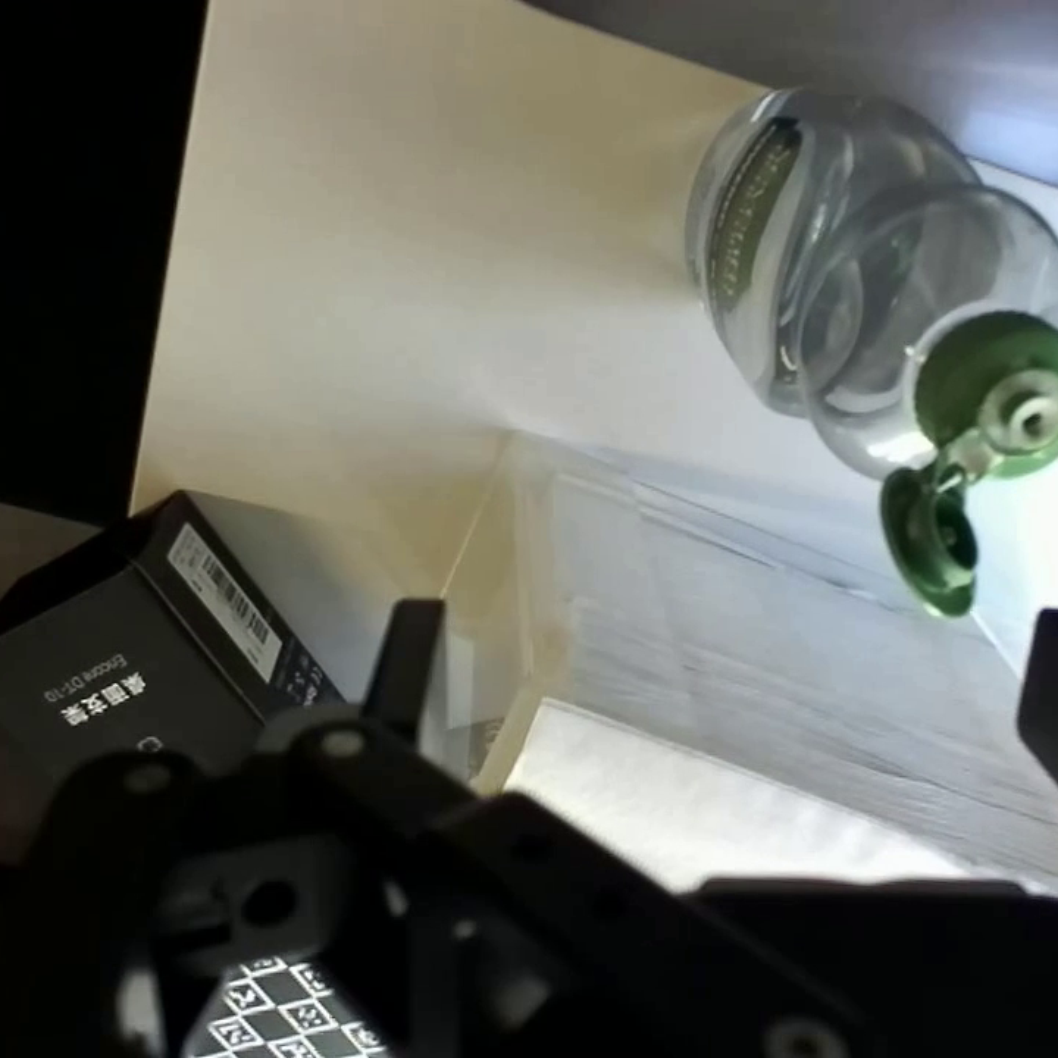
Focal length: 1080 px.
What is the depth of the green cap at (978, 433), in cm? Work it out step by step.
True span: about 5.2 cm
Edge pixels: (897, 563), (1048, 323)
Span in the image = sqrt((1048 - 897)^2 + (563 - 323)^2) = 284 px
Distance from the camera = focal length * true span / span in the image = 1080 * 5.2 / 284 = 19.8 cm
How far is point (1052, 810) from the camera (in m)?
0.334
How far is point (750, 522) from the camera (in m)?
0.446
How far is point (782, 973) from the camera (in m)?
0.074
